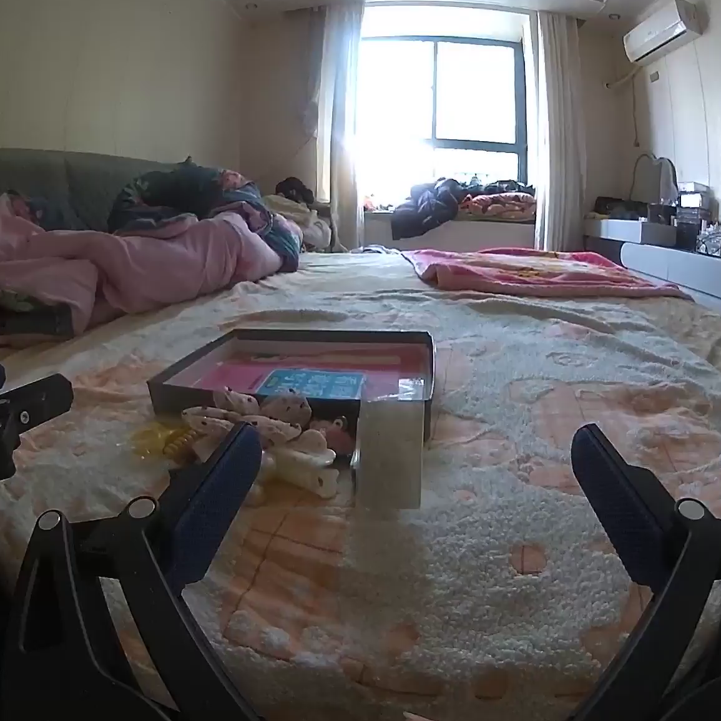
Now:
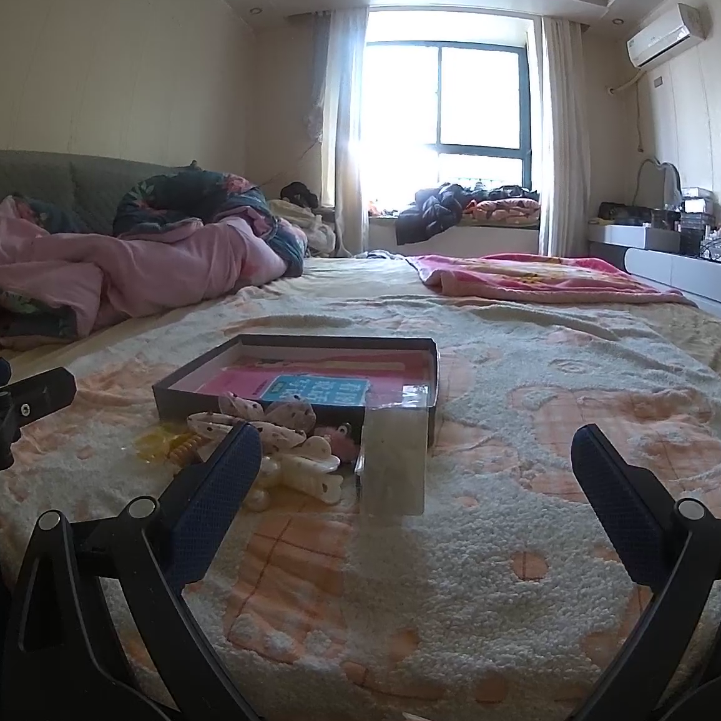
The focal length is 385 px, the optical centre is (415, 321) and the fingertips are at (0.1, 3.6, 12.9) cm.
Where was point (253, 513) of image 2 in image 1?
[249, 508]
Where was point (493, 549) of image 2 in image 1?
[491, 543]
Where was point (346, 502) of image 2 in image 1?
[343, 496]
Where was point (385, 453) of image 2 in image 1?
[381, 446]
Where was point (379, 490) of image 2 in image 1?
[376, 483]
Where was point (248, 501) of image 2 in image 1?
[247, 498]
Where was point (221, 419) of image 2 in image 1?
[216, 413]
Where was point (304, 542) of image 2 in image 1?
[301, 537]
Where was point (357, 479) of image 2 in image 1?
[353, 472]
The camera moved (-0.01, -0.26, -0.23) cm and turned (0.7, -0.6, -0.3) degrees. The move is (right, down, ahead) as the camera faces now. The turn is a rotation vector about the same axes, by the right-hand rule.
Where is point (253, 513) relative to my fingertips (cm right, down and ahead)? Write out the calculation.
In image 1: (249, 508)
Lens distortion: too large to triangulate
Estimated depth ≈ 22.5 cm
Right of the camera ≈ -11.2 cm
Down from the camera ≈ 13.3 cm
From the fingertips = (right, down, depth) − fingertips = (-11.2, 13.3, 22.5) − (0.1, 3.6, 12.9) = (-11.3, 9.7, 9.6) cm
Would closing now pinch that exact spot? no
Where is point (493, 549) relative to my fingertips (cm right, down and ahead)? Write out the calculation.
In image 1: (491, 543)
Lens distortion: too large to triangulate
Estimated depth ≈ 20.0 cm
Right of the camera ≈ 4.7 cm
Down from the camera ≈ 13.8 cm
From the fingertips = (right, down, depth) − fingertips = (4.7, 13.8, 20.0) − (0.1, 3.6, 12.9) = (4.6, 10.2, 7.1) cm
Would closing now pinch that exact spot? no
